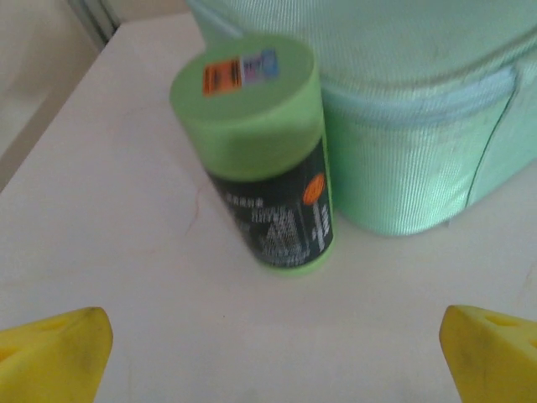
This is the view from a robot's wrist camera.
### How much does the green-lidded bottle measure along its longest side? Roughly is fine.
Around 10 centimeters.

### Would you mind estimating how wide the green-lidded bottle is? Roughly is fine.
Around 4 centimeters.

